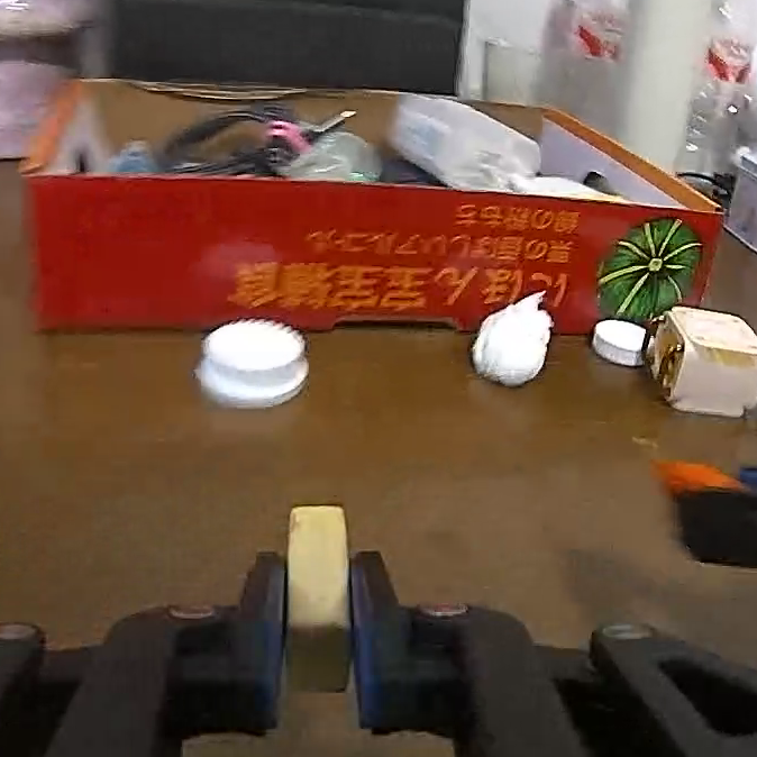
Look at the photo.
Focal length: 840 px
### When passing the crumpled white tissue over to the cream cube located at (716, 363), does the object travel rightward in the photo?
yes

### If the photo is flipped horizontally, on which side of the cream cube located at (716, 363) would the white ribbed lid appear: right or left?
right

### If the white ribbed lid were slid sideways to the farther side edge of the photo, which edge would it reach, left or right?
right

